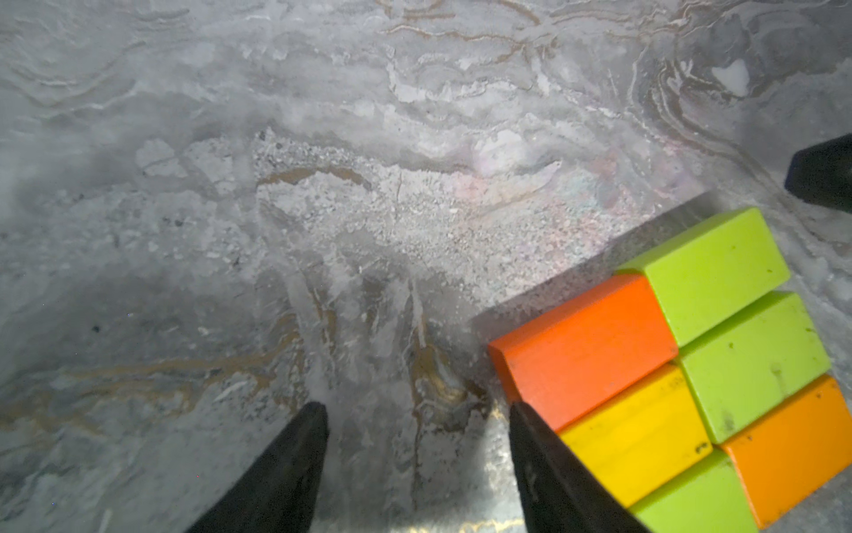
Prompt: Determine the left-right offset of the yellow block at (640, 439) from the fingertips.
A) left: 0.070 m
B) right: 0.070 m
Response: B

Prompt: In the wrist-mounted camera's frame, is an up or a down shift needed to point at the orange block at (578, 354)?
A) up
B) down
Response: A

Prompt: How far would my fingertips travel in a straight line to get to the green block at (720, 265)?
A) 0.165 m
B) 0.231 m
C) 0.084 m
D) 0.117 m
Response: D

Prompt: Project the fingertip-to-orange block at (578, 354) vector onto the approach axis: how long is it?
Response: 0.008 m

Prompt: Right or left: which way to slide the gripper toward the orange block at (578, 354)?
A) left
B) right
Response: B

